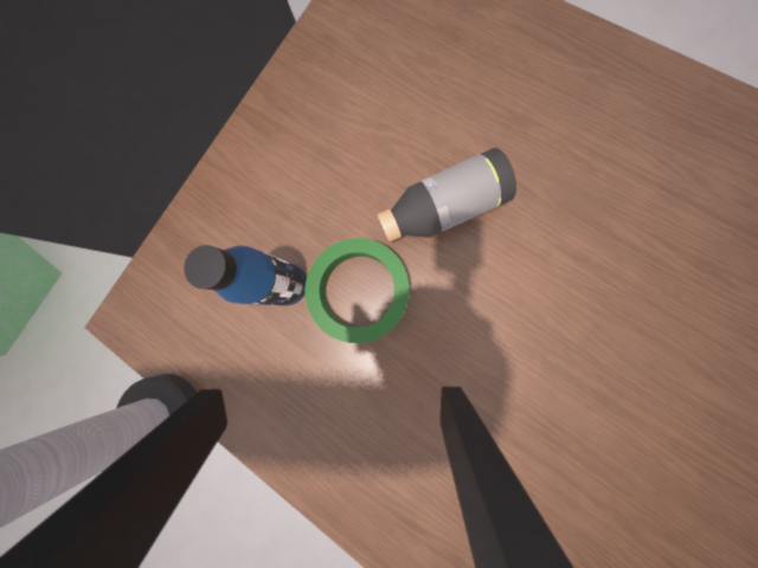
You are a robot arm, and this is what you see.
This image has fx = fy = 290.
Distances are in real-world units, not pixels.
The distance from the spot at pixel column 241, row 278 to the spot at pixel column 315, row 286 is 9.1 cm.
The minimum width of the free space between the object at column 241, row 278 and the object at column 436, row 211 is 9.8 cm.
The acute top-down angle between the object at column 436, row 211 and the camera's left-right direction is 23°.
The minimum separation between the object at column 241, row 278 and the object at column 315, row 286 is 0.6 cm.
